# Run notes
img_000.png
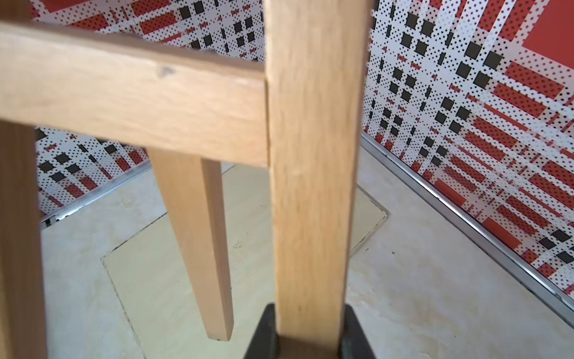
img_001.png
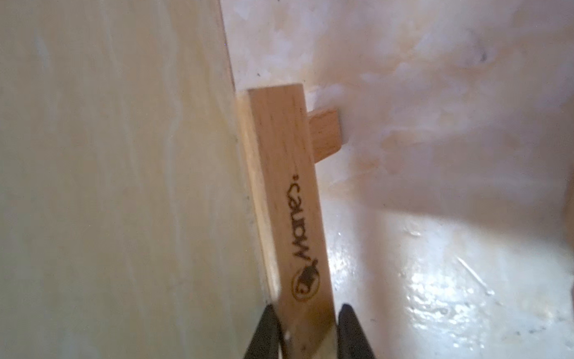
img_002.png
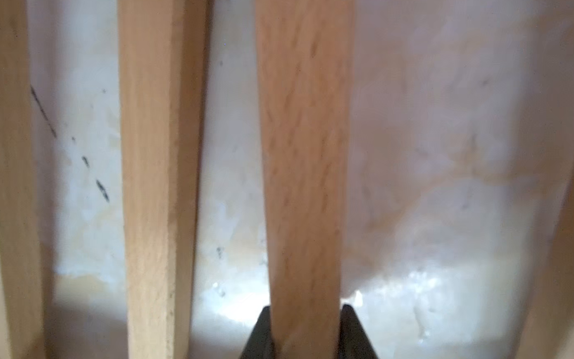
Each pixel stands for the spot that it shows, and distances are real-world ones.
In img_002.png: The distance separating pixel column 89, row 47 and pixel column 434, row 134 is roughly 11.9 centimeters.
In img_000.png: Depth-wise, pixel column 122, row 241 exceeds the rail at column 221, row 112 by 49.4 centimeters.
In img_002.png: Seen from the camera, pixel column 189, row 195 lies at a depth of 9.8 centimeters.
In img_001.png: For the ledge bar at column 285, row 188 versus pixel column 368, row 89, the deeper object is pixel column 368, row 89.
